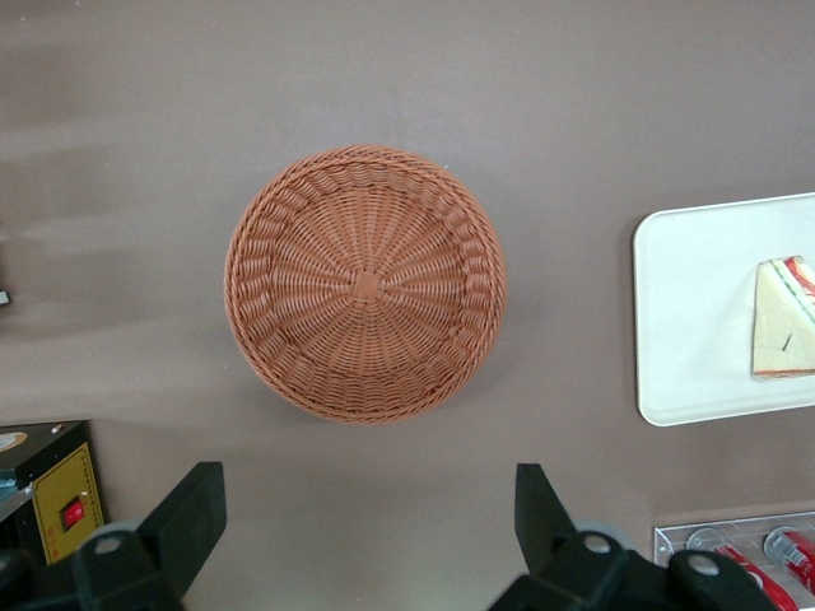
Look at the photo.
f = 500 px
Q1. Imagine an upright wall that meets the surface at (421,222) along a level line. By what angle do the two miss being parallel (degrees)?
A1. about 87 deg

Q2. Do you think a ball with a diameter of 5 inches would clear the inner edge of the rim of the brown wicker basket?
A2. yes

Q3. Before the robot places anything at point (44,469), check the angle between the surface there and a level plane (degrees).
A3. about 88 deg

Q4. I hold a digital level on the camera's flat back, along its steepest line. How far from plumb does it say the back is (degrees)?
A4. about 79 deg

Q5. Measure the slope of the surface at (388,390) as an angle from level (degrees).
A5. about 54 deg

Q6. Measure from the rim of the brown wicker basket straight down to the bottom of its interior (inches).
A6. about 2 inches

